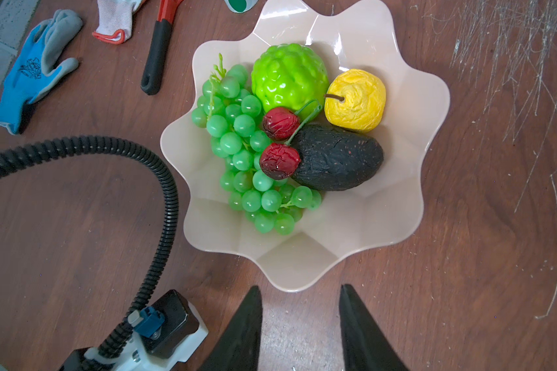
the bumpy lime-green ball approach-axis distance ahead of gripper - 13.7 centimetres.
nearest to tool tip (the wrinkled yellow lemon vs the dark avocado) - The dark avocado.
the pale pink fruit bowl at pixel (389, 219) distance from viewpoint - 16.7 centimetres.
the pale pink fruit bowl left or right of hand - Right.
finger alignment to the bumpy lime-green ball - Left 0.7 centimetres, then up 7.3 centimetres.
